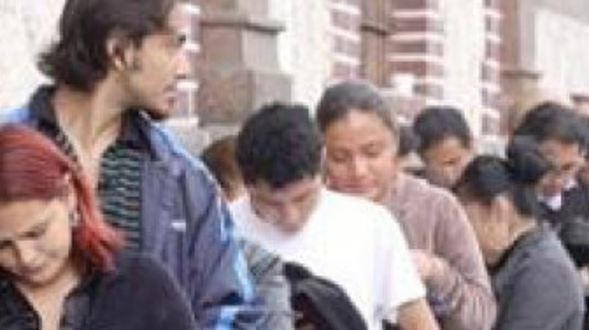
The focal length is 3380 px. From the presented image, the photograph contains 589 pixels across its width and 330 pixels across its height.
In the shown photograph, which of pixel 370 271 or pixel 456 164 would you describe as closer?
pixel 370 271

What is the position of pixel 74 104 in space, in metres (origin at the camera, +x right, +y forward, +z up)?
(-0.44, 6.71, 0.12)

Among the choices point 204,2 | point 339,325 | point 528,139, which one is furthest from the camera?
point 204,2

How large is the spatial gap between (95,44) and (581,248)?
4.65 meters

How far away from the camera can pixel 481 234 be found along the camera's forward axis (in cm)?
997

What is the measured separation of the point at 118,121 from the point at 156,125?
0.16 m

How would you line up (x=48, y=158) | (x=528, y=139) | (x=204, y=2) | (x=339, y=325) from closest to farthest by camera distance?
1. (x=48, y=158)
2. (x=339, y=325)
3. (x=528, y=139)
4. (x=204, y=2)

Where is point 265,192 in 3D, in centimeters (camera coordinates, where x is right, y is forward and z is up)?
(-7, 792, -6)

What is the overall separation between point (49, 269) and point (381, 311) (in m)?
2.30

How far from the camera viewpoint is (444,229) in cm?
917

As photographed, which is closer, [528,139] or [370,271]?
[370,271]

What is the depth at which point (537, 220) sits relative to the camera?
1005cm

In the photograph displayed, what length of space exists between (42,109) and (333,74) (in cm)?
878

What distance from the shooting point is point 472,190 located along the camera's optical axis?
10.0 m

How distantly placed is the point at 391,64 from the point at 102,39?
11019mm

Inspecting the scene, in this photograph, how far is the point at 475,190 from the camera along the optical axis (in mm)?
9999

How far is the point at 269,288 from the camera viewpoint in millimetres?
7086

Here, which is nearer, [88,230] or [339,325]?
[88,230]

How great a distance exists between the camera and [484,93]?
19.3 meters

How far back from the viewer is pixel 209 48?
519 inches

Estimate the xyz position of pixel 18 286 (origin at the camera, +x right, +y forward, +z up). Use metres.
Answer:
(-0.50, 6.08, -0.22)

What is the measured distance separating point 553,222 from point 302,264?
11.4ft

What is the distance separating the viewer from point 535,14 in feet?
67.7
